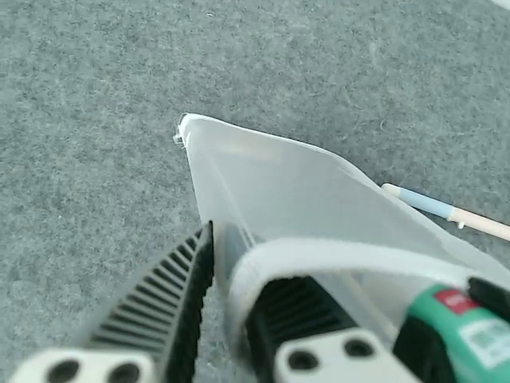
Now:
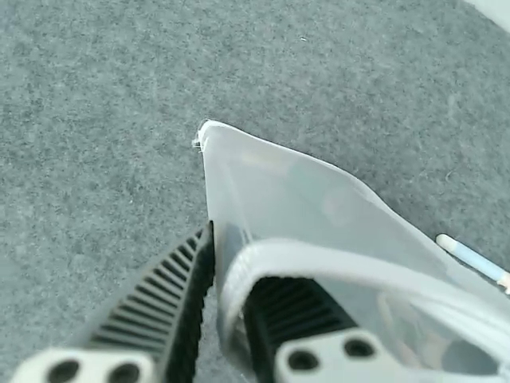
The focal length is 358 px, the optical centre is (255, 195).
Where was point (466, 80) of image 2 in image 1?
[385, 24]
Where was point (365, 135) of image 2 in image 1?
[291, 100]
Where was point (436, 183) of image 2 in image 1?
[371, 135]
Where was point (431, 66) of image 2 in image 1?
[347, 17]
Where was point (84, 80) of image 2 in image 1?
out of view
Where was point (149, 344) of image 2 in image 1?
on the gripper
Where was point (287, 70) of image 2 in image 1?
[199, 49]
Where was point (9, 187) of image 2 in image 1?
out of view
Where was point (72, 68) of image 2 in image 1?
out of view
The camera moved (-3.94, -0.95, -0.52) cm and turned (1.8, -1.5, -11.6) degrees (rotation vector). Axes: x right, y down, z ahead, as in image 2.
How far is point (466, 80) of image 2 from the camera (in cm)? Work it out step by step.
Match in image 1: (385, 24)
Lens distortion: small
With the camera's turn undone = (385, 24) rotated by (-1.8, 1.5, 11.6) degrees = (425, 66)
Parallax in x = 425 - 466 = -41 px
Pixels from centre = 425 - 255 = 170 px
Depth = (focal length × move right - pixels from centre × move ahead) / parallax = (358 × (-3.94) - 170 × (-0.52)) / (-41) = (-1410.52 - (-88.4)) / (-41) = -1322.12 / (-41) = 32.2 cm
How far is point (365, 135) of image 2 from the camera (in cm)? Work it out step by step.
Match in image 1: (291, 100)
Lens distortion: small
With the camera's turn undone = (291, 100) rotated by (-1.8, 1.5, 11.6) degrees = (317, 122)
Parallax in x = 317 - 365 = -48 px
Pixels from centre = 317 - 255 = 62 px
Depth = (focal length × move right - pixels from centre × move ahead) / parallax = (358 × (-3.94) - 62 × (-0.52)) / (-48) = (-1410.52 - (-32.24)) / (-48) = -1378.28 / (-48) = 28.7 cm
